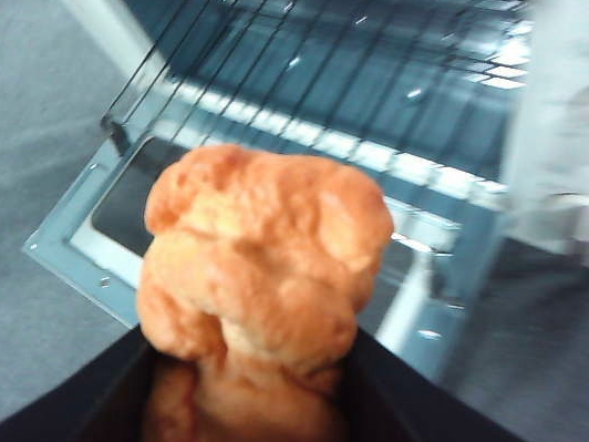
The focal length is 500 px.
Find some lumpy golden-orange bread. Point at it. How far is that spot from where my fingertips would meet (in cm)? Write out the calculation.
Where the fingertips would meet: at (247, 326), depth ≈ 12.3 cm
Lumpy golden-orange bread: at (265, 252), depth ≈ 9.2 cm
Ahead = object depth - fingertip depth = 9.2 - 12.3 = -3.1 cm
Right of the fingertips ≈ 0.3 cm
Down from the fingertips ≈ -2.1 cm
Total distance = √(ahead² + right² + down²) = √((-3.1)² + 0.3² + (-2.1)²) = 3.8 cm
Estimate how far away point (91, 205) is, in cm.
43.7
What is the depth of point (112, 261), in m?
0.40
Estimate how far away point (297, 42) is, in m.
0.39
